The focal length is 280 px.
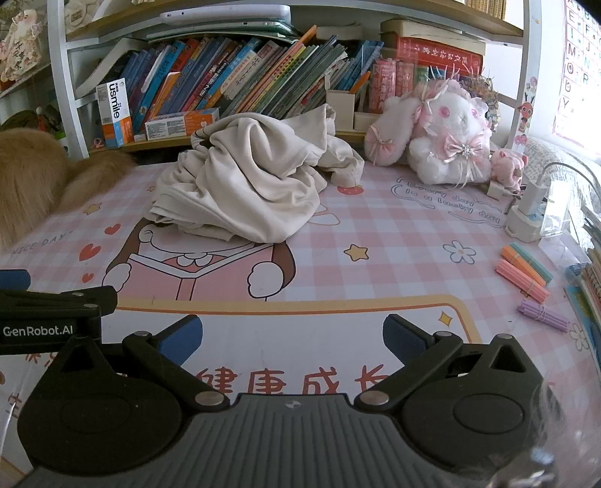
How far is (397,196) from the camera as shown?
0.377 m

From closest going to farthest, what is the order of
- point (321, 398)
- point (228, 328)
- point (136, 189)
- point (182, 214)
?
1. point (321, 398)
2. point (228, 328)
3. point (182, 214)
4. point (136, 189)

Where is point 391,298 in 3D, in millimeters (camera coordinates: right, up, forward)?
(90, -43, 236)

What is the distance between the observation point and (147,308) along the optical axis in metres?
0.226

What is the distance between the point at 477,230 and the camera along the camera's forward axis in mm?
316

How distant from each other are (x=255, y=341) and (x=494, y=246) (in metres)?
0.312

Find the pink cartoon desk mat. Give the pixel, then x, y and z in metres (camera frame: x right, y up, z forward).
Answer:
(375, 240), at (0.094, 0.010, 0.299)

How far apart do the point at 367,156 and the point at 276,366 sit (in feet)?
1.302

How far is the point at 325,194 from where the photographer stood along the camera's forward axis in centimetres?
37.5

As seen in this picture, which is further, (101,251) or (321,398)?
(101,251)

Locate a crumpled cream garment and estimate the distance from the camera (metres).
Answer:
(255, 180), 0.299 metres

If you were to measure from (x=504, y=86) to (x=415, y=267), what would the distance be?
1.662 feet

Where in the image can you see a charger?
(533,214)

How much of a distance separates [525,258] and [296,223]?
289mm

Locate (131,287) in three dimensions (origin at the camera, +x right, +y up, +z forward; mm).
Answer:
(-158, -37, 244)

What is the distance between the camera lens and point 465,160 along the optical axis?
0.367 metres

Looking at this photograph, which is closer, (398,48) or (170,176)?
(170,176)

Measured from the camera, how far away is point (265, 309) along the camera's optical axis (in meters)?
0.228

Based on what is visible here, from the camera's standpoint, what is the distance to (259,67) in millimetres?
466

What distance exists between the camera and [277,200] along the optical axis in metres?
0.319

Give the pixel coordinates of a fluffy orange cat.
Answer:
(26,176)
